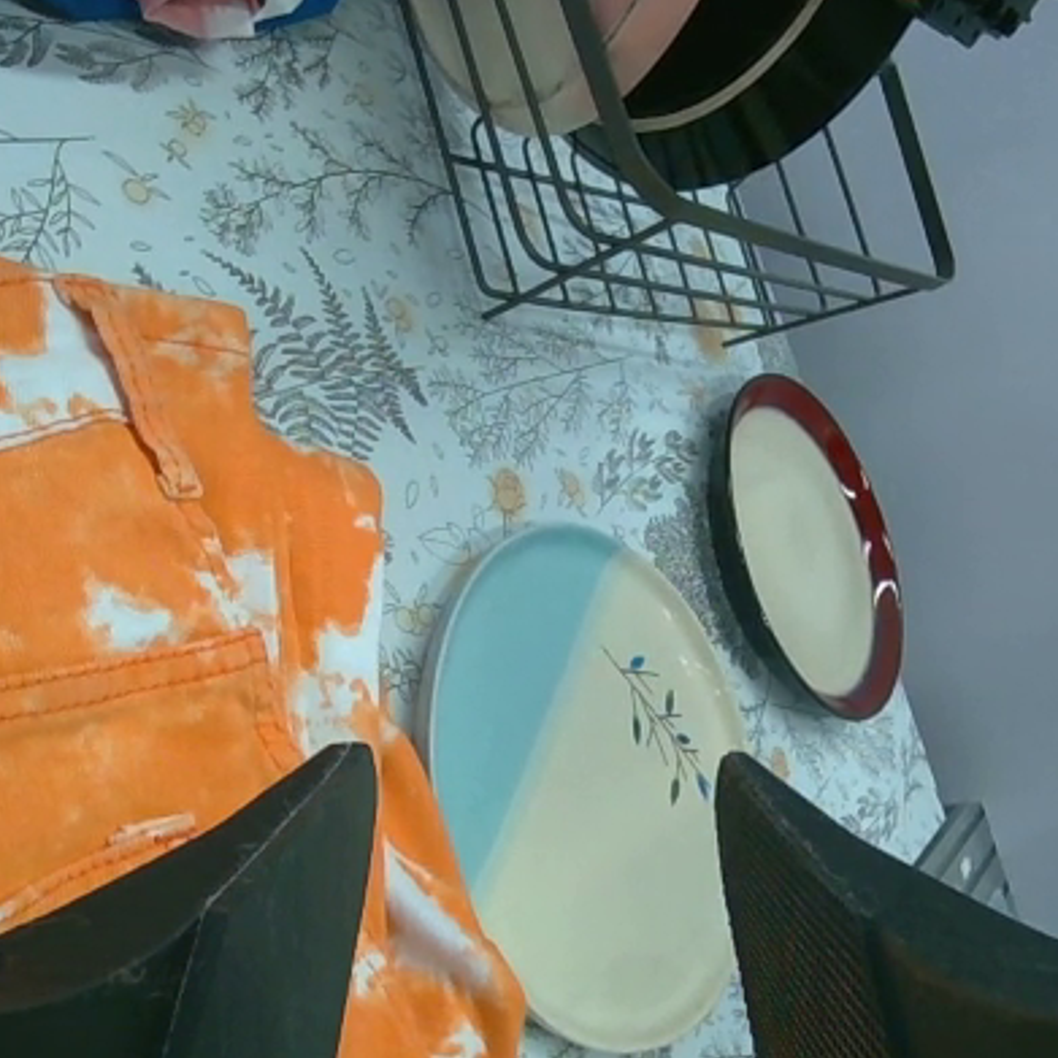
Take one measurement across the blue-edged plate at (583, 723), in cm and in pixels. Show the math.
Actual span ≈ 20.7 cm
Edges: (513, 539), (684, 1032)
Span in pixels = √((684 - 513)² + (1032 - 539)²) = 522 px
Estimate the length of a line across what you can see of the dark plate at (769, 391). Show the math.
Actual span ≈ 19.9 cm
Edges: (754, 380), (851, 719)
Span in pixels = √((851 - 754)² + (719 - 380)²) = 353 px
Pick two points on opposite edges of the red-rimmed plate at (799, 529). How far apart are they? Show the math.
Actual span ≈ 19.8 cm
Edges: (757, 380), (848, 717)
Span in pixels = √((848 - 757)² + (717 - 380)²) = 349 px
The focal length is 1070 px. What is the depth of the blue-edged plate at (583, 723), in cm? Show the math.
Depth = focal length · actual span / span in pixels = 1070 · 20.7 / 522 = 42.4 cm
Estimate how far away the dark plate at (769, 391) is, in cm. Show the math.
Depth = focal length · actual span / span in pixels = 1070 · 19.9 / 353 = 60.3 cm
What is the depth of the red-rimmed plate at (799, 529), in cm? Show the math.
Depth = focal length · actual span / span in pixels = 1070 · 19.8 / 349 = 60.7 cm
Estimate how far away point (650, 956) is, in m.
0.424
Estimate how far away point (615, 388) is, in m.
0.516
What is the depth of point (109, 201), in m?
0.318
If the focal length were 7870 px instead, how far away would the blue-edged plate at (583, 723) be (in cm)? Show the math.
Depth = focal length · actual span / span in pixels = 7870 · 20.7 / 522 = 312.1 cm
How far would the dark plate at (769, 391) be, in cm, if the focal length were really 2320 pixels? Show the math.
Depth = focal length · actual span / span in pixels = 2320 · 19.9 / 353 = 130.8 cm
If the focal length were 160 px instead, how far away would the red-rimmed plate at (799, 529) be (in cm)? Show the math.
Depth = focal length · actual span / span in pixels = 160 · 19.8 / 349 = 9.1 cm
